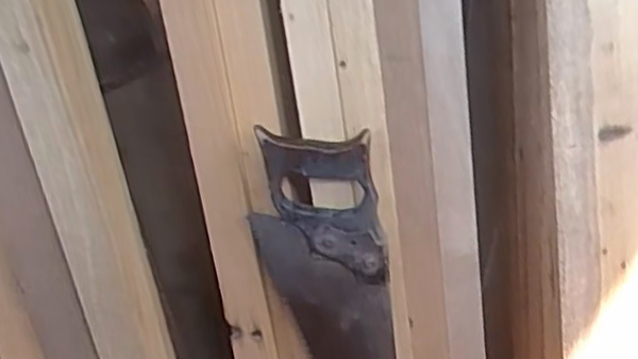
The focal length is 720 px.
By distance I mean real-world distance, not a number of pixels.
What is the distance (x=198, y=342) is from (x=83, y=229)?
1.376 feet

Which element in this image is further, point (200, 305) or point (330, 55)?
point (200, 305)

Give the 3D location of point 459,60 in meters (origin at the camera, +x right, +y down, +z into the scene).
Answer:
(0.124, -0.102, 0.628)

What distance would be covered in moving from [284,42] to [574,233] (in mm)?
329

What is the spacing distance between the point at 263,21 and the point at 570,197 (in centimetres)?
32.5

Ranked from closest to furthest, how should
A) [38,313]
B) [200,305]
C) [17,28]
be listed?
[17,28], [38,313], [200,305]

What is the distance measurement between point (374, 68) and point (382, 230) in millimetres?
138

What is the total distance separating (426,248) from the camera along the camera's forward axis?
658 mm

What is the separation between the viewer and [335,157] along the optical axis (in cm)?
61.7

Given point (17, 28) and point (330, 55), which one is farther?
point (330, 55)

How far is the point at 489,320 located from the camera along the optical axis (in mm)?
952

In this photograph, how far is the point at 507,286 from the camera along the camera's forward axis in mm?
919

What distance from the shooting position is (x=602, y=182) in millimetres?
692

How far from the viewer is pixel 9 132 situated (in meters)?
0.57

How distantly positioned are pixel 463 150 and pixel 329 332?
211 millimetres

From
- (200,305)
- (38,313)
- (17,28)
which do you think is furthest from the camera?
(200,305)

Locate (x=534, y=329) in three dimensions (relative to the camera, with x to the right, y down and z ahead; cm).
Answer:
(26.5, 18.4, 84.4)

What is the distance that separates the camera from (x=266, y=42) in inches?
25.11

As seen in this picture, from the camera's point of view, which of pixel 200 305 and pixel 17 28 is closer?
pixel 17 28

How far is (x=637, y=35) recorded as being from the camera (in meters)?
0.69

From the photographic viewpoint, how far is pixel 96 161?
0.61m

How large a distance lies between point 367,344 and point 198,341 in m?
0.37

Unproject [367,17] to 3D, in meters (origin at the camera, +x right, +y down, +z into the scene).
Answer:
(0.045, -0.132, 0.623)
